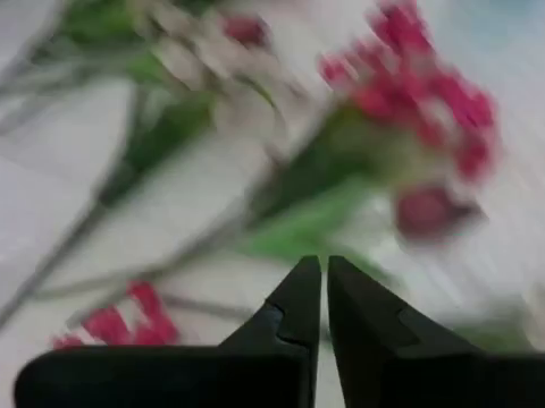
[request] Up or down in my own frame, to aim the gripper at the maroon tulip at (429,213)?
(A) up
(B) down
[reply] B
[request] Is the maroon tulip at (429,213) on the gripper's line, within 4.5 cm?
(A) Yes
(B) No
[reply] B
